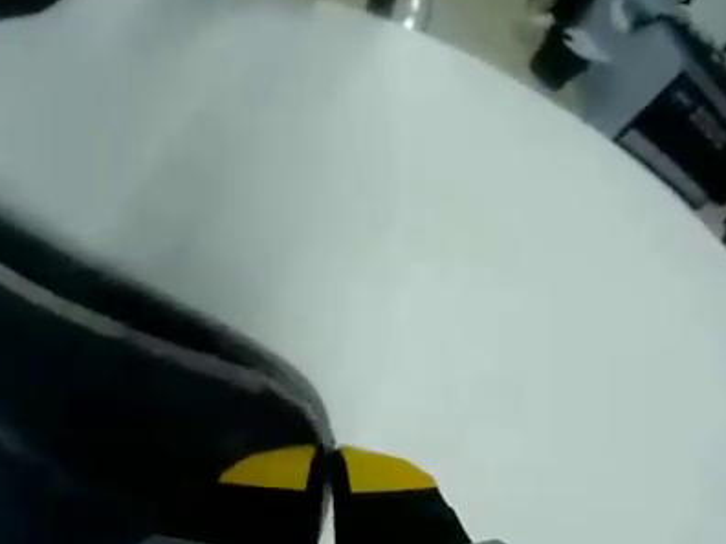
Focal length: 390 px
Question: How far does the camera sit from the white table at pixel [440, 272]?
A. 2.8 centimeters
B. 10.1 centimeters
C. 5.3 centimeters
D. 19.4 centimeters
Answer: D. 19.4 centimeters

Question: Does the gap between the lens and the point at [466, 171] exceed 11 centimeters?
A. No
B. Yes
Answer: B. Yes

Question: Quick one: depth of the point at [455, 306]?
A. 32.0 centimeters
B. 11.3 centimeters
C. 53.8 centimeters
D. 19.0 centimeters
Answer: D. 19.0 centimeters

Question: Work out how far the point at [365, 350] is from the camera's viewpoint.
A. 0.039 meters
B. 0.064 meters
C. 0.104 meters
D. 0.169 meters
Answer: D. 0.169 meters

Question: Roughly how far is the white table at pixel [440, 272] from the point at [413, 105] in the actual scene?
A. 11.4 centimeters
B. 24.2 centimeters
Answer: A. 11.4 centimeters

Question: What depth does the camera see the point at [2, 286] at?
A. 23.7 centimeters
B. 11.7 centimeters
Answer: B. 11.7 centimeters

